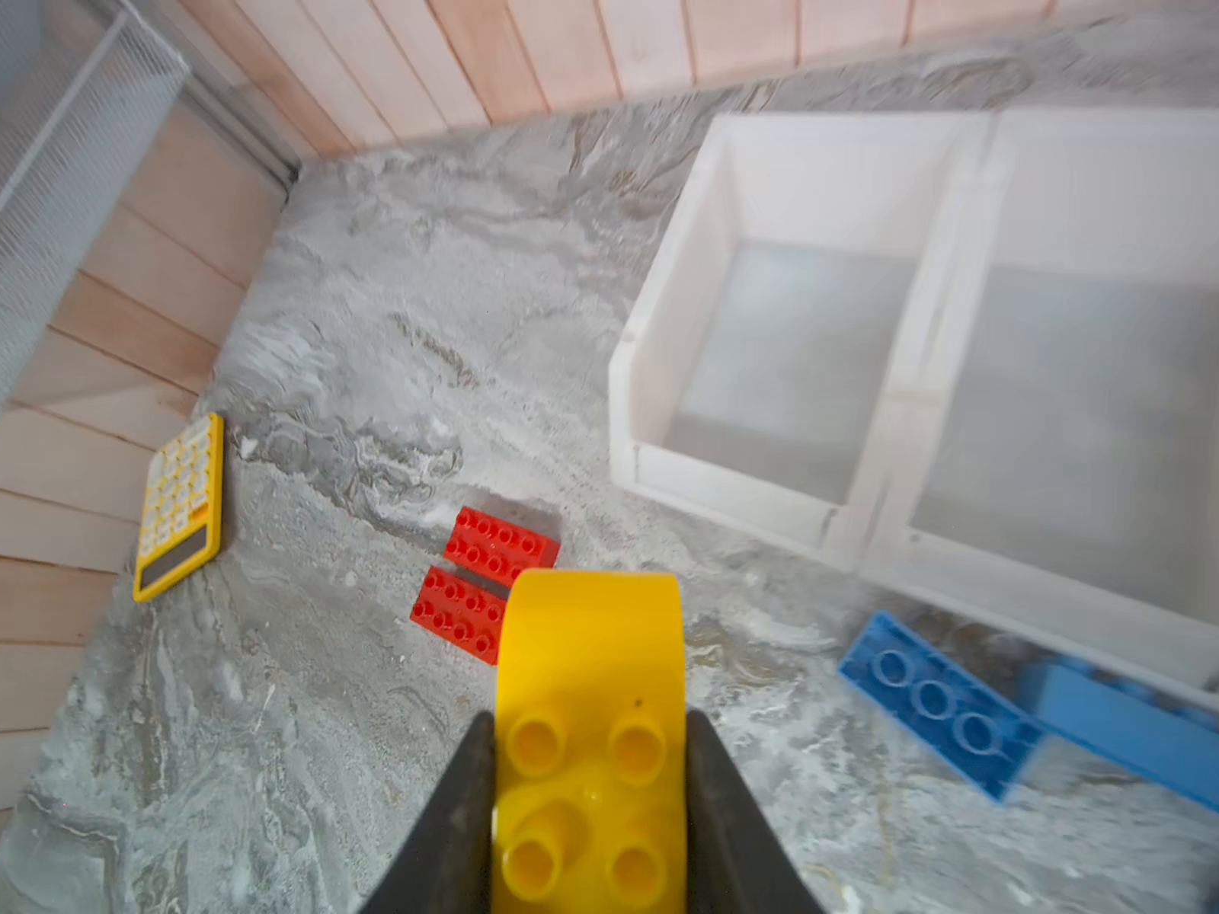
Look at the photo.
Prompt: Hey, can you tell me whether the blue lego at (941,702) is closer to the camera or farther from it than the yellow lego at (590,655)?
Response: Farther

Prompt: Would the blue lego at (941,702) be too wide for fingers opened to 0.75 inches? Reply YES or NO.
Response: YES

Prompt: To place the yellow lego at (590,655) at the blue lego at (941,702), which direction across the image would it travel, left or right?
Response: Right

